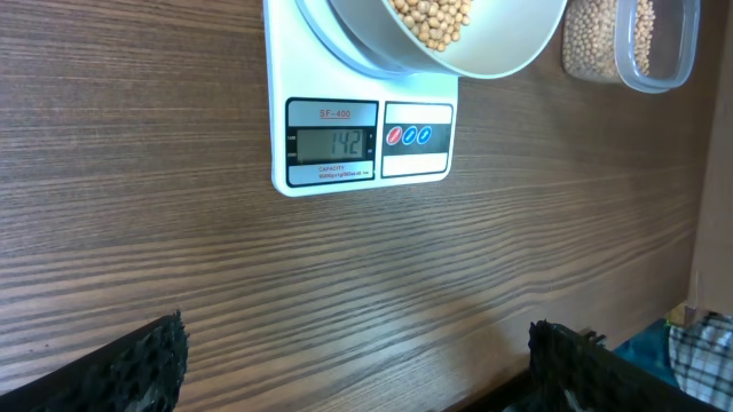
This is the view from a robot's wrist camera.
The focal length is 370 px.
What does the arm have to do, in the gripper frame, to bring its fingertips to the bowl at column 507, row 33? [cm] right 9.0, then up 6.8, then forward 19.0
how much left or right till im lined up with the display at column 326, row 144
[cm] left 2.6
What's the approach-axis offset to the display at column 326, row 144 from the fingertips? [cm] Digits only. 16.5
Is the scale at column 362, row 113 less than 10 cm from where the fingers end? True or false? False
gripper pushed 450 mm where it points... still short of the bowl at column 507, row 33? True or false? False
